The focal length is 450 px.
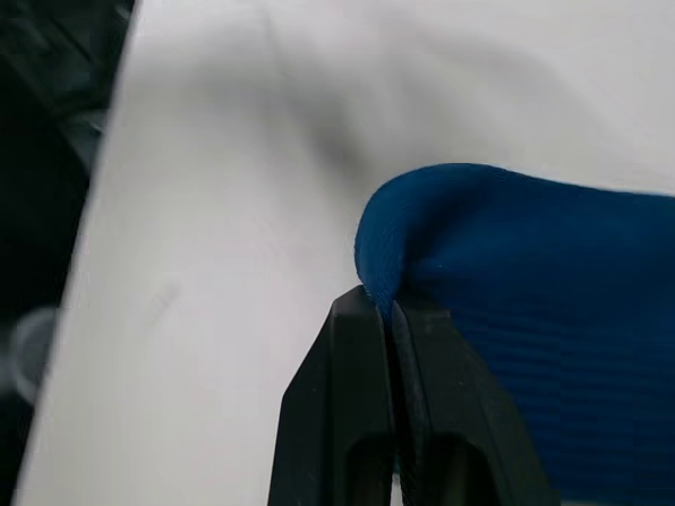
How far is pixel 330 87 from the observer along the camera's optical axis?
0.21 meters

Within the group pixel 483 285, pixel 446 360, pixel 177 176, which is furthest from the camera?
pixel 177 176

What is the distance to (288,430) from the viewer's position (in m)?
0.06

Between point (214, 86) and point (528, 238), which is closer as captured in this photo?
point (528, 238)

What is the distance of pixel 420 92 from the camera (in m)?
0.20

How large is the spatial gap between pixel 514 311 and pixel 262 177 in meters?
0.12

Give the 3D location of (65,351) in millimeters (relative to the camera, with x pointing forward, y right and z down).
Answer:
(159, -98, 36)

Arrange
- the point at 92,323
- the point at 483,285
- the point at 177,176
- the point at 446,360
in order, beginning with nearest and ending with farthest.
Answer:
the point at 446,360, the point at 483,285, the point at 92,323, the point at 177,176

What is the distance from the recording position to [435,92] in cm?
19.5

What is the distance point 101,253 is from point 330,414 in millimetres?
159

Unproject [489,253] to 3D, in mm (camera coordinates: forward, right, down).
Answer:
(105, 36, 0)

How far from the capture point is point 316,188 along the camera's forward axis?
7.01 inches

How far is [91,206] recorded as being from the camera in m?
0.20

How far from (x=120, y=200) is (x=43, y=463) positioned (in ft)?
0.36

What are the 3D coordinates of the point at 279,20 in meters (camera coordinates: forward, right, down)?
(0.264, -0.035, -0.139)

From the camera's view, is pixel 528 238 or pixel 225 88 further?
pixel 225 88

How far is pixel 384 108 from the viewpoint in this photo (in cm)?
19.7

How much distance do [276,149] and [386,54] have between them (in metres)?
0.08

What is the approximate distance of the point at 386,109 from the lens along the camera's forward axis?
196 millimetres

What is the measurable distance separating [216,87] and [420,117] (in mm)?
115

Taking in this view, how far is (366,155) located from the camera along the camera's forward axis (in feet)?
0.60

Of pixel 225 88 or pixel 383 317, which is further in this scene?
pixel 225 88

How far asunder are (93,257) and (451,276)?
0.498 feet
